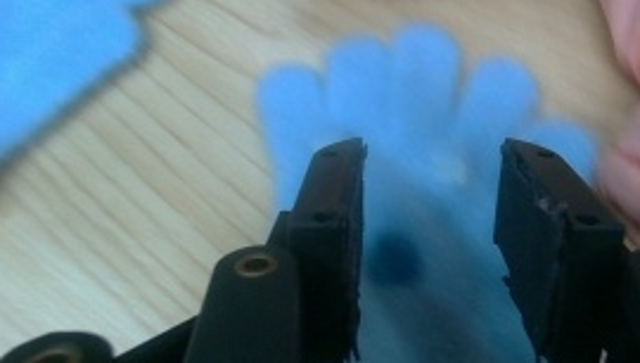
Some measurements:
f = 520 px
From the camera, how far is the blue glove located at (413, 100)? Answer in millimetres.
Around 137 mm.

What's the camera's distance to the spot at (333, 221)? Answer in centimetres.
8 cm from the camera.

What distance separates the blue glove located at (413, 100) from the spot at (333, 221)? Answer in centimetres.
I get 7 cm.

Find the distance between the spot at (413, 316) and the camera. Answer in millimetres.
121 mm from the camera.

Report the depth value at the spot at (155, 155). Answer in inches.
The depth is 6 in.

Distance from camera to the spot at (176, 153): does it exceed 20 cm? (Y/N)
N

